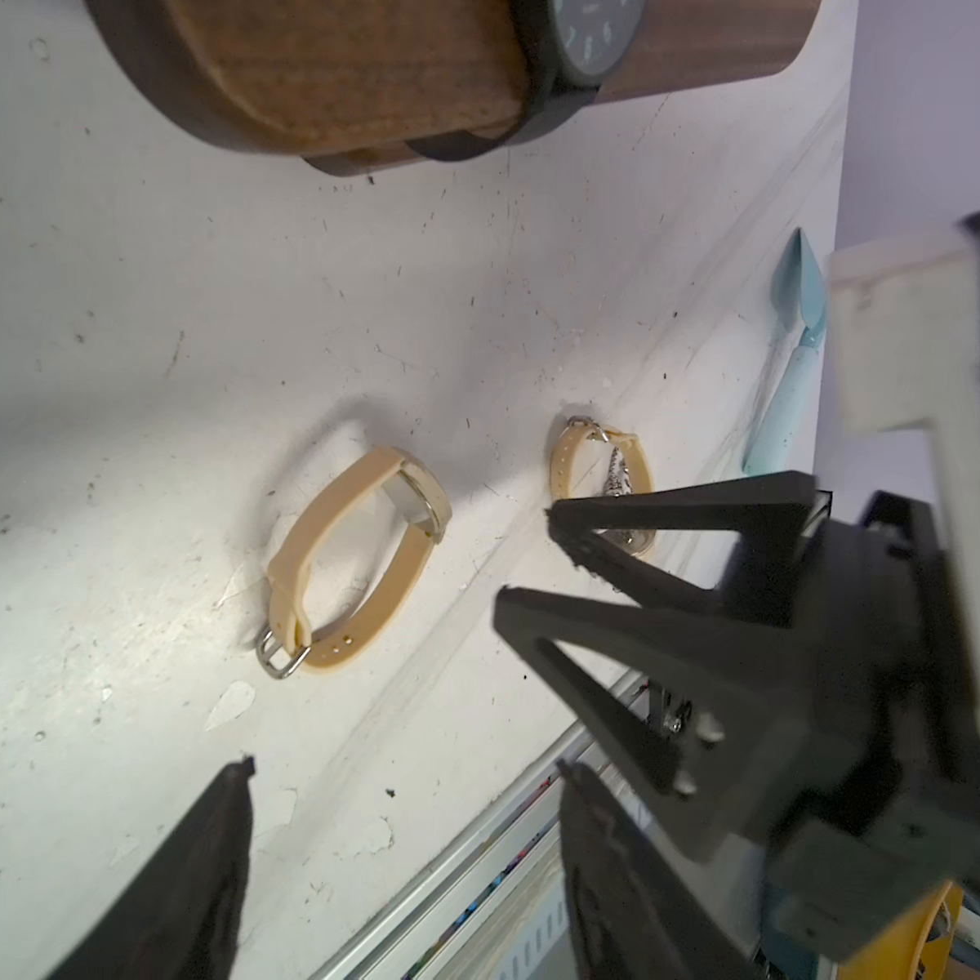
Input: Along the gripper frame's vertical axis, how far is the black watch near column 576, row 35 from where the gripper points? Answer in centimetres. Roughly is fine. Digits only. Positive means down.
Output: -11
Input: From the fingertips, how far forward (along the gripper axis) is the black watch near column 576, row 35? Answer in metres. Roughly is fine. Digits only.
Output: 0.07
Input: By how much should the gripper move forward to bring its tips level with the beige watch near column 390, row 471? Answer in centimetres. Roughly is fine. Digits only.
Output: 9
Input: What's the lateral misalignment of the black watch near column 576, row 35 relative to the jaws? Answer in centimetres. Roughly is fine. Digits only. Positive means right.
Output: 3
